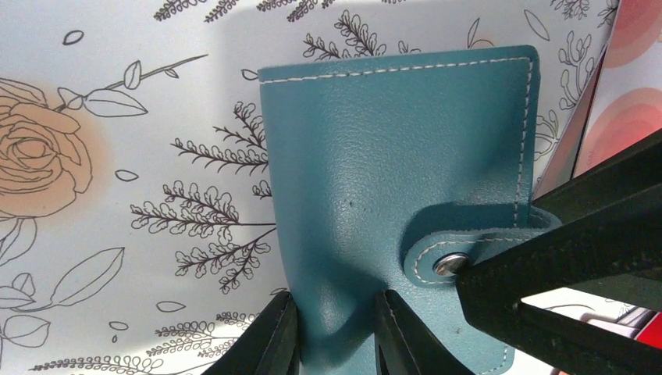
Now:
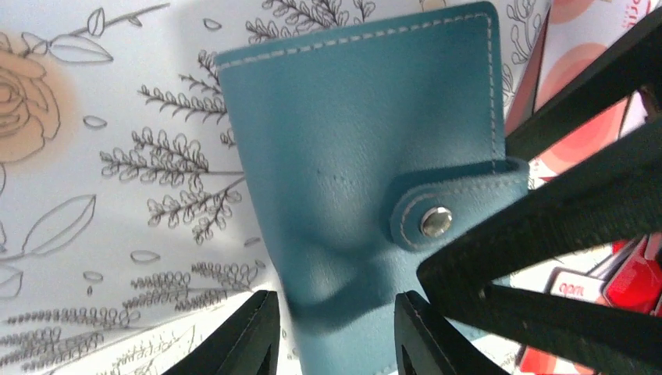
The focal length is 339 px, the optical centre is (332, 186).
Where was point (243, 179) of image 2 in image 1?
[273, 229]
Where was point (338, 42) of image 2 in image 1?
moved
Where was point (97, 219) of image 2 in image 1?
[124, 270]
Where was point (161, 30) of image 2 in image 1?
[198, 82]
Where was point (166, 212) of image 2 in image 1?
[194, 264]
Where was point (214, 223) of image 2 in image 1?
[241, 273]
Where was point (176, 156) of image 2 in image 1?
[206, 209]
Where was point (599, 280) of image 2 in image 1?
[629, 327]
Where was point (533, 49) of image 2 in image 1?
[583, 94]
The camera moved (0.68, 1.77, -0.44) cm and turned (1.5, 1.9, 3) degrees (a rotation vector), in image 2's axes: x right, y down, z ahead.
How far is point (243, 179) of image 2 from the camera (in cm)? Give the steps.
Same point in image 1: (273, 229)
Lens distortion: small
Corrected for the turn = (273, 229) rotated by (-1.5, -1.9, -3) degrees = (264, 242)
Shift in y = 242 - 179 = 63 px
Pixels from centre = 242 - 186 = 56 px
Depth = (focal length * move down - pixels from centre * move ahead) / shift = (339 * 1.77 - 56 * (-0.44)) / 63 = (600.03 - (-24.64)) / 63 = 624.67 / 63 = 9.9 cm
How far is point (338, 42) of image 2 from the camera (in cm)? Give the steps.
Same point in image 1: it moved, so can't triangulate
Depth by eye: about 7.6 cm
